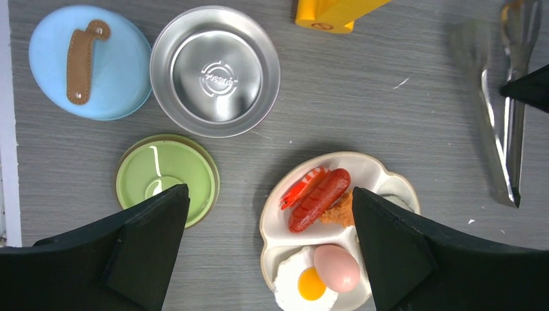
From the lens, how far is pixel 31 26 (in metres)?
0.269

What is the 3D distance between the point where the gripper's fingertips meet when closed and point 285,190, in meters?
0.181

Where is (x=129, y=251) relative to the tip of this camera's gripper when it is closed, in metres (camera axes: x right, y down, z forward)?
(-0.044, 0.013, -0.060)

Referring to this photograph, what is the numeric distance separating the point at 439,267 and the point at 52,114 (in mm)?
356

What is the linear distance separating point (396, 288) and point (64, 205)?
13.69 inches

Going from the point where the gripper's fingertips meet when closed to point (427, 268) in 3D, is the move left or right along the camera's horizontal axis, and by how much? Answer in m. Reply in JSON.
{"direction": "right", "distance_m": 0.045}

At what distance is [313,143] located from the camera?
34.7 centimetres

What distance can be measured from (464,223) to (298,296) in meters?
0.276

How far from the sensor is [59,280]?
60 millimetres

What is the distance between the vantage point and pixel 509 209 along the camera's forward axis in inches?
16.80

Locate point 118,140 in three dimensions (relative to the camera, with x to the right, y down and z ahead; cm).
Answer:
(-17.1, -1.9, 30.4)

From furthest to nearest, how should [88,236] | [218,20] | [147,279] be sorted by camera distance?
1. [218,20]
2. [147,279]
3. [88,236]

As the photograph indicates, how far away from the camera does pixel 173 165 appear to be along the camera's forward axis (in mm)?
311

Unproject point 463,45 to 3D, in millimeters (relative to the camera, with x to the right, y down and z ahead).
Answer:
(245, -145, 358)

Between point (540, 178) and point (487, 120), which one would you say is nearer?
point (487, 120)

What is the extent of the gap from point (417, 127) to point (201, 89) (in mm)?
278

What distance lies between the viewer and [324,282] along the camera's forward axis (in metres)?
0.322

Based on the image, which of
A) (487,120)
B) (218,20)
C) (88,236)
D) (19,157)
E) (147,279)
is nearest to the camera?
(88,236)

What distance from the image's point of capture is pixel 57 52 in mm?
250

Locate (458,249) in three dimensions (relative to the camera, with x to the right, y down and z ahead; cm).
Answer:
(4.3, 2.1, 6.4)

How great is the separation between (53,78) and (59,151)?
82 mm

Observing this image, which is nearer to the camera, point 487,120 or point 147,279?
point 147,279

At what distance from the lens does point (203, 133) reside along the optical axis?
0.258 meters

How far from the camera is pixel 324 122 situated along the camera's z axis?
0.344 m

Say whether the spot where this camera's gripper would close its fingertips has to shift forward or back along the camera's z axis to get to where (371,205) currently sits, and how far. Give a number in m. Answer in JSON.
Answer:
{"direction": "back", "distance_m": 0.030}

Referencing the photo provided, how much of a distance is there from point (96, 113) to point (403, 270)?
298 millimetres
